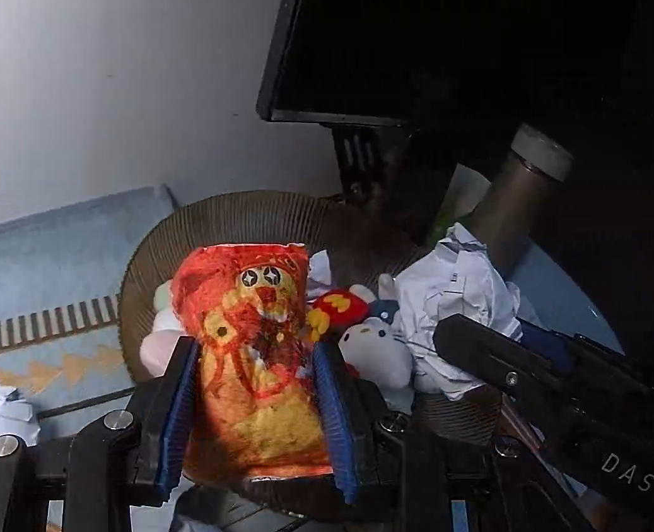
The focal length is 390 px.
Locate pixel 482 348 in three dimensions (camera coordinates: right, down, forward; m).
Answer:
(0.062, 0.032, 0.141)

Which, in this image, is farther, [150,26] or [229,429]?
[150,26]

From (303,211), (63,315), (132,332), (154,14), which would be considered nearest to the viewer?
(132,332)

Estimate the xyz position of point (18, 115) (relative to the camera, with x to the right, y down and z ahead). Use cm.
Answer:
(-21.9, -11.0, 19.9)

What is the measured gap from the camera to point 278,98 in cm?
22.0

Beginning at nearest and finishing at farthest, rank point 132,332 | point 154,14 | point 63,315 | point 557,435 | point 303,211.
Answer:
point 557,435 < point 132,332 < point 154,14 < point 63,315 < point 303,211

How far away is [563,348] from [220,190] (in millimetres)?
333

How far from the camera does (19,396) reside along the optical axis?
0.16m

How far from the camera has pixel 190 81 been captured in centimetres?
27.9

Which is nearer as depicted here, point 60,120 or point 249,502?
point 249,502

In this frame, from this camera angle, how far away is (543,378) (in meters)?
0.11

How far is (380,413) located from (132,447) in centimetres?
5.6

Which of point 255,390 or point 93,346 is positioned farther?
point 93,346

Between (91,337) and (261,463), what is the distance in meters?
0.21

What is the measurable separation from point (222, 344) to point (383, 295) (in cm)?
19.5

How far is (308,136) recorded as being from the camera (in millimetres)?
403

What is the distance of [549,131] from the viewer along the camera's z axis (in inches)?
15.01

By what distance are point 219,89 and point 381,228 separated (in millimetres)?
192

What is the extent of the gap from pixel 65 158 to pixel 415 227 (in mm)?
332

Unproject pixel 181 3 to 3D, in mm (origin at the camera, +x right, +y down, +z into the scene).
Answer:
(-101, -198, 227)

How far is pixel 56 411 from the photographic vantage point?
0.632 ft

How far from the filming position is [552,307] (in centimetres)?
41.8

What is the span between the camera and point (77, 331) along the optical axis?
0.24m
